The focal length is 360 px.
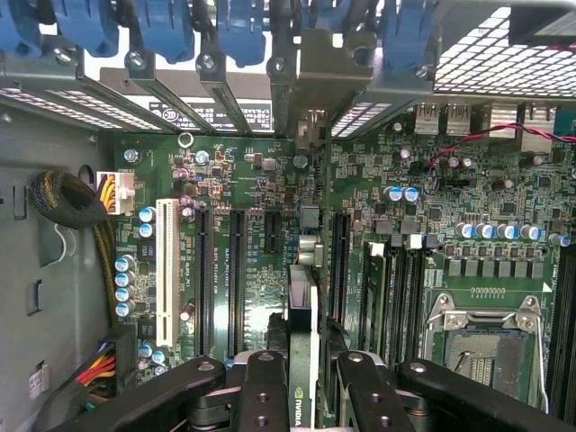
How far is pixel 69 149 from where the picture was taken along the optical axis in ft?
0.576

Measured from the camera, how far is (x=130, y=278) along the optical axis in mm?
211

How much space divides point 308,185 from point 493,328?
14.7cm

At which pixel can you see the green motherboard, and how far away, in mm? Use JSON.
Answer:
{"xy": [270, 189], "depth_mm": 212}

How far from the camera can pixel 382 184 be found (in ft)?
0.699

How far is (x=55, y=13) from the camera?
0.281 ft

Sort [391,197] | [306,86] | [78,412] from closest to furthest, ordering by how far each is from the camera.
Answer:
1. [306,86]
2. [78,412]
3. [391,197]

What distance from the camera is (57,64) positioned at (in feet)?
0.325

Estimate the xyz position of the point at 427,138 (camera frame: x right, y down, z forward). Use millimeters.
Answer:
(83, -48, 208)

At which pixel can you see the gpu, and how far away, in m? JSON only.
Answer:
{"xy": [303, 333], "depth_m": 0.135}

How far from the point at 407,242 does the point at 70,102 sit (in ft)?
0.571

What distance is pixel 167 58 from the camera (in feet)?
0.310

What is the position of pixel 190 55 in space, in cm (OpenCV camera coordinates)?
(-2.6, -4.4, 9.5)

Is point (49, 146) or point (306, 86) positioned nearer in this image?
point (306, 86)

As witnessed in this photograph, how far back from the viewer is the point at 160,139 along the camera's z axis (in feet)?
0.680

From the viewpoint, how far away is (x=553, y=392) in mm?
225

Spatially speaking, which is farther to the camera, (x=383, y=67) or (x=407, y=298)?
(x=407, y=298)

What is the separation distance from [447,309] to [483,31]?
165 millimetres

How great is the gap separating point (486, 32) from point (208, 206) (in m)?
0.158
